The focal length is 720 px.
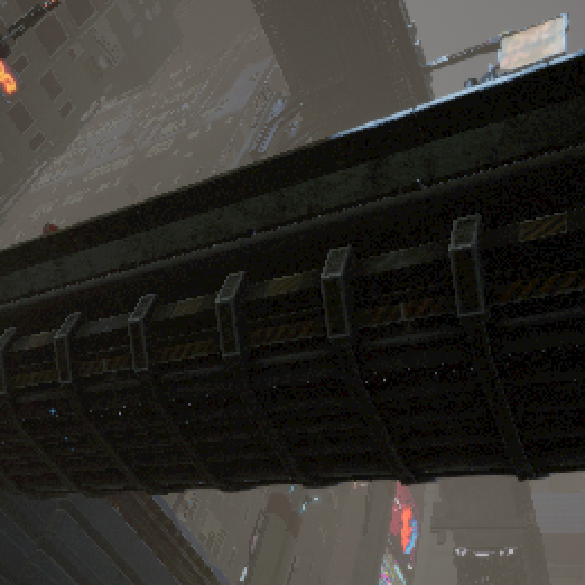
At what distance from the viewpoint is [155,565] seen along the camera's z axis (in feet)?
50.6

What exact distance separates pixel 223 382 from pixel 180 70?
175ft

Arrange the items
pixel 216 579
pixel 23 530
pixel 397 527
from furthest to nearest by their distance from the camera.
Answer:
pixel 397 527 → pixel 216 579 → pixel 23 530

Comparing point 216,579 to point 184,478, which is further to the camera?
point 216,579

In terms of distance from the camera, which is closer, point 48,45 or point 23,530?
point 23,530

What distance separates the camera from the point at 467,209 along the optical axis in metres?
7.91

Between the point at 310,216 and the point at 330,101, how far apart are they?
28.7 m

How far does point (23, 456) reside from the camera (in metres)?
10.7

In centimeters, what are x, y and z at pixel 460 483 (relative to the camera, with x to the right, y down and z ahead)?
(1002, 1193, 4534)

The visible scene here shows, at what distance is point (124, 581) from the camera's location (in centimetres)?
1439

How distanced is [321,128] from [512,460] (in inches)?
1180

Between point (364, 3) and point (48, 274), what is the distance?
26632 mm

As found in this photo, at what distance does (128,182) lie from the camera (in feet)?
153

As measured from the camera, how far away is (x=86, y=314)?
398 inches

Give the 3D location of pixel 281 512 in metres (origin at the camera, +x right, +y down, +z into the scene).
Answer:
(-0.56, 9.46, 30.06)

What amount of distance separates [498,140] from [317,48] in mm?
28788

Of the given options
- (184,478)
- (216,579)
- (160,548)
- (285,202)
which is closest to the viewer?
(285,202)

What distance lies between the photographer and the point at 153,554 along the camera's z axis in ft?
50.7

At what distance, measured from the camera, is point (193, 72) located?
58.8 m

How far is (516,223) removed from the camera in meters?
7.53

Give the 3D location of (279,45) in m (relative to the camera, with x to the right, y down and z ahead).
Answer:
(-0.98, -11.38, 36.13)

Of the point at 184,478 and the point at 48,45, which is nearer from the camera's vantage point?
the point at 184,478

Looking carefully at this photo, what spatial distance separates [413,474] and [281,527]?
22362 millimetres
